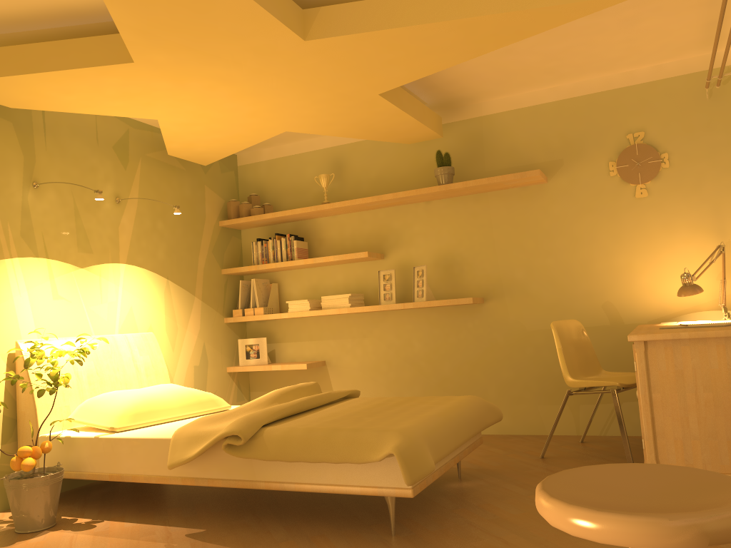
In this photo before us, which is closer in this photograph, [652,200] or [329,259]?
[652,200]

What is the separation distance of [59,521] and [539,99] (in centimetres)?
389

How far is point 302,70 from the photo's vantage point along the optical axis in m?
3.22

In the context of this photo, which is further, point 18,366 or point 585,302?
point 585,302

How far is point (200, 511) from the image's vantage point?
3.08 m

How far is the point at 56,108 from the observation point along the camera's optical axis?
11.5 feet

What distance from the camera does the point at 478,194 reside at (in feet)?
15.2

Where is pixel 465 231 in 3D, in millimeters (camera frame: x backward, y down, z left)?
(-4651, -312, -732)

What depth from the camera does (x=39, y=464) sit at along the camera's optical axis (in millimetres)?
3318

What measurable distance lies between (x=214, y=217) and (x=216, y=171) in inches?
15.8

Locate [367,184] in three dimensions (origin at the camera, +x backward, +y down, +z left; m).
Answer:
(-5.00, -0.71, -0.02)

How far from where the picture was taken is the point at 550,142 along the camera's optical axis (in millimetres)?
4412

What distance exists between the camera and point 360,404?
3363 mm

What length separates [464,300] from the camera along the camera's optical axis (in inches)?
170

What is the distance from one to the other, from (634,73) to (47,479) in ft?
13.7

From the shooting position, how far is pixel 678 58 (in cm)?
405

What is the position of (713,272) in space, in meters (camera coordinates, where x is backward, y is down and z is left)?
(-3.96, -0.01, -2.18)

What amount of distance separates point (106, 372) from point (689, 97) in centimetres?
404

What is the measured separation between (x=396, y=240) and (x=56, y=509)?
288 cm

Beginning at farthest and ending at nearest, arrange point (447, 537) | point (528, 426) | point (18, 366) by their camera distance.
point (528, 426) > point (18, 366) > point (447, 537)

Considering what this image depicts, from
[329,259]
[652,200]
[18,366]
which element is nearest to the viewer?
[18,366]

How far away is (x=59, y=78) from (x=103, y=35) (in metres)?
0.32

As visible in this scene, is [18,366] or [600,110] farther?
[600,110]
